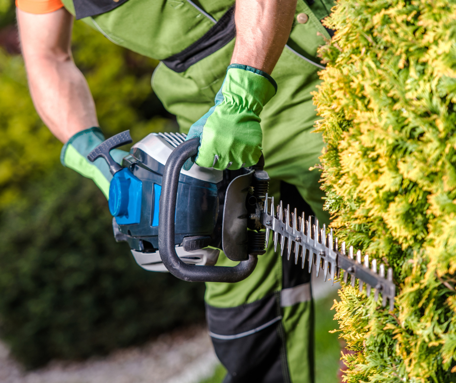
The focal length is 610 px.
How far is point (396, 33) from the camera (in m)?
0.88
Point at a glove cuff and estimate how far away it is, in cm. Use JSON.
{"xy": [248, 87], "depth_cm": 107.5}
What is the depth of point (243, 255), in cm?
113.7
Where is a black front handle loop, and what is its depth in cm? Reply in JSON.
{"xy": [169, 227], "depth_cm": 107.0}
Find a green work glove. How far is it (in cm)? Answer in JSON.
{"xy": [233, 121], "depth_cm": 108.7}
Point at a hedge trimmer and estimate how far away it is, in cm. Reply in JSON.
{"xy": [216, 218], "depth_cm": 117.7}
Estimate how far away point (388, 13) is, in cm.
87.1
